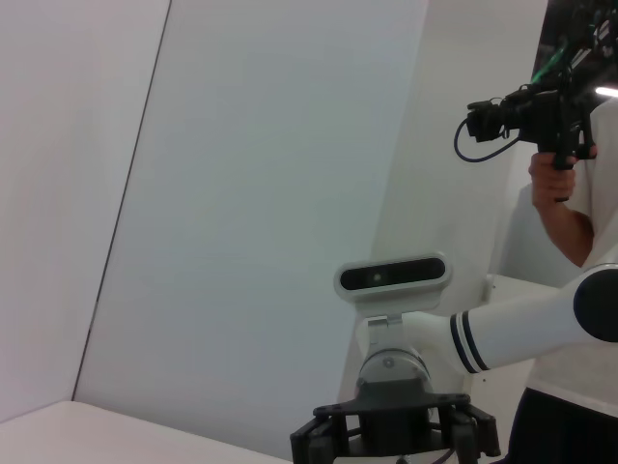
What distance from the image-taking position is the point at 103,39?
2.416 ft

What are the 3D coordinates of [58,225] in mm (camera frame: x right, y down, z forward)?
(-295, -10, 716)

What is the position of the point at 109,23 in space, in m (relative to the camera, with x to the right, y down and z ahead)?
(-0.241, -0.264, 0.742)

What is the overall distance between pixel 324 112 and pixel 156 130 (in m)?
0.246

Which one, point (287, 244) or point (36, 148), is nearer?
point (36, 148)

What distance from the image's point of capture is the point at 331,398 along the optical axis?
0.826m

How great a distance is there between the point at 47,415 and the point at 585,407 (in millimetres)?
761

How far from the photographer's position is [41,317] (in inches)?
28.34

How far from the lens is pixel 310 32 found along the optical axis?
0.887 meters

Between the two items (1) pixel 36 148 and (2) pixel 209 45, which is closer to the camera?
(1) pixel 36 148

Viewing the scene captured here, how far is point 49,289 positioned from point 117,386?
0.187 metres

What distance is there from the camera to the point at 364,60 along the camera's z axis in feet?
2.904

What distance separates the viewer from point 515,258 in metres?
2.054

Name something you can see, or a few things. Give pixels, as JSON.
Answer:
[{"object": "person", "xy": [565, 203]}]

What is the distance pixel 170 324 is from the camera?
837mm

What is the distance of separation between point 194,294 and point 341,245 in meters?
0.221

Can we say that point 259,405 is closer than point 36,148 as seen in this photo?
No

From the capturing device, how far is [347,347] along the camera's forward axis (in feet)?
2.734
